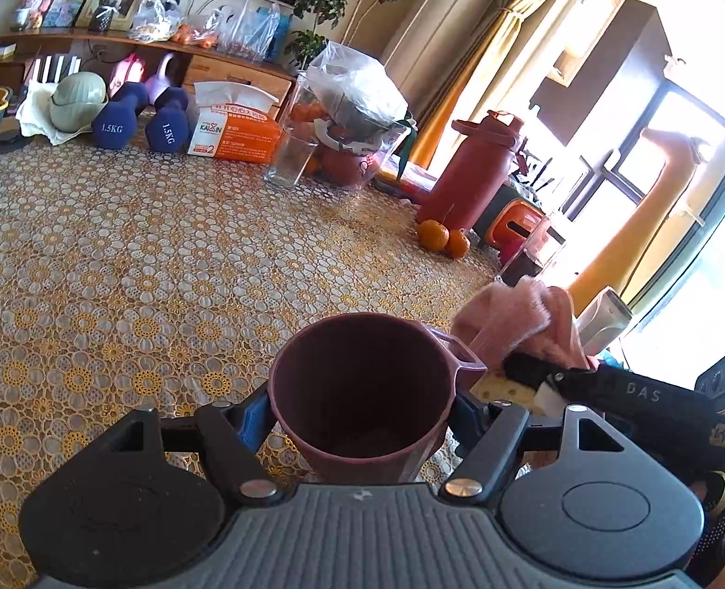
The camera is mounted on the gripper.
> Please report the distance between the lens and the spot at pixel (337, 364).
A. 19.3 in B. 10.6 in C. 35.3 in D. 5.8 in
D.
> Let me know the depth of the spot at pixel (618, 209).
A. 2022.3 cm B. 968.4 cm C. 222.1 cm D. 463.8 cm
C.
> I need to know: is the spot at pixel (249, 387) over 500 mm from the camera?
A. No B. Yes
A.
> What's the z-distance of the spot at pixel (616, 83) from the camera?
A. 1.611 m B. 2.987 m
A.
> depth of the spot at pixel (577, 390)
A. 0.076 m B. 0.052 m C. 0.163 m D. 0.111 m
C.
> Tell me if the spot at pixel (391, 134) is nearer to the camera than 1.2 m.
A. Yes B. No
A.
